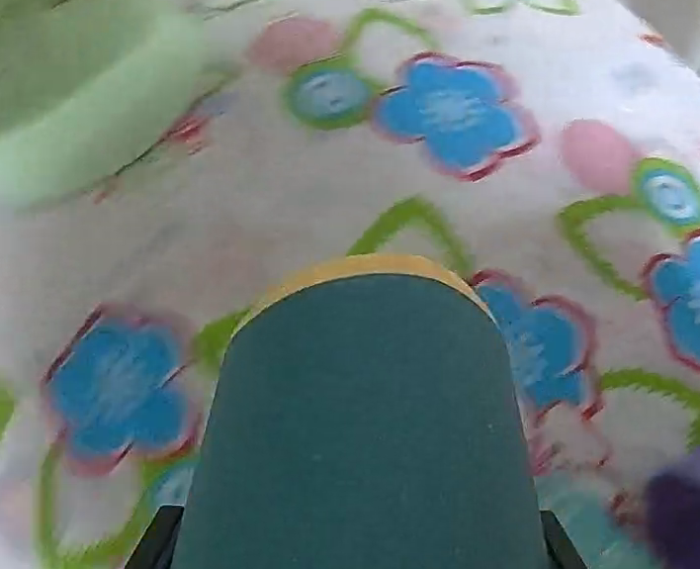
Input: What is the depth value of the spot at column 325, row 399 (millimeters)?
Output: 98 mm
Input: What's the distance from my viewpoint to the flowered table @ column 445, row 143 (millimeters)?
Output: 311 mm
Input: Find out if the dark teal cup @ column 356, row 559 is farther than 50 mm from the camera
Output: Yes
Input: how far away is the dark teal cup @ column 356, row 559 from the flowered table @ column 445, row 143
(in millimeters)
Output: 267 mm
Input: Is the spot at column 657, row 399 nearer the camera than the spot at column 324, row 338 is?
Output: No
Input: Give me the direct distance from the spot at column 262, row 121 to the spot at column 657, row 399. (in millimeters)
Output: 245 mm
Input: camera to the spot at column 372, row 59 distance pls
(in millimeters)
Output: 343 mm
